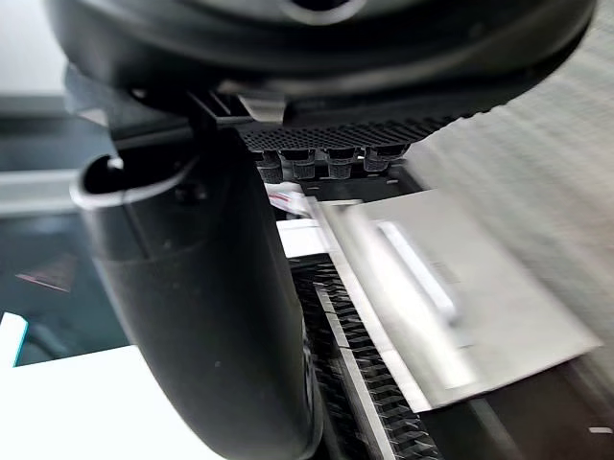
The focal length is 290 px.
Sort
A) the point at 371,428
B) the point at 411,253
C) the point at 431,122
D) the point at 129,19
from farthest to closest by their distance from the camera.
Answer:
the point at 411,253 → the point at 371,428 → the point at 431,122 → the point at 129,19

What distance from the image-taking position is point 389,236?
15.05 inches

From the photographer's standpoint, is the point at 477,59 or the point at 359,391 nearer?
the point at 477,59

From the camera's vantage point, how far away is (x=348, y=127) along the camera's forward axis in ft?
0.250

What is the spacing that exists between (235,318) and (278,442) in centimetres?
3.9

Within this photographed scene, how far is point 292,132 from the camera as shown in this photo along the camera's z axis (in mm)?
78

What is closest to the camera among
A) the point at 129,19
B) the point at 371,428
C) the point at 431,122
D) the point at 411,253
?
the point at 129,19

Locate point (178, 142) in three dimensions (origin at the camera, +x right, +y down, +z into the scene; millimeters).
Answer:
(-25, -17, 55)

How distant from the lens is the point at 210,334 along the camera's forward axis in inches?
2.32

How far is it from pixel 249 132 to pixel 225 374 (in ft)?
0.186

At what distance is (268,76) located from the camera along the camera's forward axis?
5.3cm

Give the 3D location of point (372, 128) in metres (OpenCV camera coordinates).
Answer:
(0.016, -0.028, 0.076)

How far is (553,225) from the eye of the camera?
2.070 ft

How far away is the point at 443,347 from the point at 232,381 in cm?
28.3

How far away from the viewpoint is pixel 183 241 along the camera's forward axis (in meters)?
0.052

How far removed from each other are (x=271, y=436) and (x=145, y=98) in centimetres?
8.0

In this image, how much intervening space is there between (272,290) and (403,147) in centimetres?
6.7

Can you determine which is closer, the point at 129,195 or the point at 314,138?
the point at 129,195

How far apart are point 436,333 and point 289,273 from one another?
276 mm

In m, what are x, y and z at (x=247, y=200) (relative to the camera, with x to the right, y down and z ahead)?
(-0.014, -0.007, 0.062)

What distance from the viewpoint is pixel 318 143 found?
8.7cm

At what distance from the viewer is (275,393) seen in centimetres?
7.0
